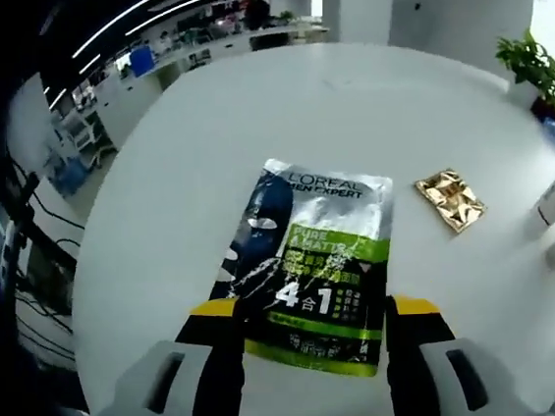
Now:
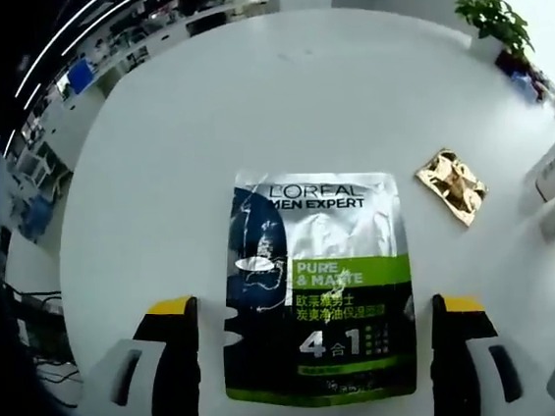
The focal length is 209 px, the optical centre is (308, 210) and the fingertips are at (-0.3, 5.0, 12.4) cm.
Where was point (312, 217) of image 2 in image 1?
[317, 199]
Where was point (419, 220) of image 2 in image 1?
[410, 220]
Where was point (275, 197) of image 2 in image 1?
[292, 181]
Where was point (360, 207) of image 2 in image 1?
[357, 198]
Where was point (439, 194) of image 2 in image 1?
[434, 203]
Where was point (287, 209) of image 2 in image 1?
[299, 190]
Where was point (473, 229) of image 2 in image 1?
[465, 238]
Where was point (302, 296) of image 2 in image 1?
[291, 251]
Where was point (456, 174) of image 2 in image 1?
[454, 189]
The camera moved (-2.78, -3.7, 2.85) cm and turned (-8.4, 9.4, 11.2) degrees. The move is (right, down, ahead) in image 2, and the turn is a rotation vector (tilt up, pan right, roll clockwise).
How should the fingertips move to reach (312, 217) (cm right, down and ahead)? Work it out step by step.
In image 1: (317, 199)
Lens distortion: small
Corrected for the turn = (317, 199) rotated by (8.4, -9.4, -11.2) degrees = (277, 170)
Shift in y = 170 − 217 = -47 px
Pixels from centre = 170 − 210 = -40 px
Depth = (focal length × move down − pixels from centre × move ahead) ÷ shift = (209 × (-3.7) − (-40) × 2.85) ÷ (-47) = (-773.3 − (-114)) ÷ (-47) = -659.3 ÷ (-47) = 14.0 cm
Right of the camera = (x − centre x) × depth ÷ focal length = (312 − 308) × 14.0 ÷ 209 = 0.3 cm
Down from the camera = (y − centre y) × depth ÷ focal length = (217 − 210) × 14.0 ÷ 209 = 0.5 cm
From the fingertips = (right, down, depth) − fingertips = (0.3, 0.5, 14.0) − (-0.3, 5.0, 12.4) = (0.6, -4.5, 1.6) cm
Would closing now pinch that exact spot? no
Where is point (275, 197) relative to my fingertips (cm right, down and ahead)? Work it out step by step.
In image 1: (292, 181)
Lens distortion: small
Corrected for the turn = (292, 181) rotated by (8.4, -9.4, -11.2) degrees = (247, 155)
Shift in y = 155 − 197 = -42 px
Pixels from centre = 155 − 210 = -55 px
Depth = (focal length × move down − pixels from centre × move ahead) ÷ shift = (209 × (-3.7) − (-55) × 2.85) ÷ (-42) = (-773.3 − (-156.75)) ÷ (-42) = -616.55 ÷ (-42) = 14.7 cm
Right of the camera = (x − centre x) × depth ÷ focal length = (275 − 308) × 14.7 ÷ 209 = -2.3 cm
Down from the camera = (y − centre y) × depth ÷ focal length = (197 − 210) × 14.7 ÷ 209 = -0.9 cm
From the fingertips = (right, down, depth) − fingertips = (-2.3, -0.9, 14.7) − (-0.3, 5.0, 12.4) = (-2.0, -5.9, 2.3) cm
Would closing now pinch that exact spot? no
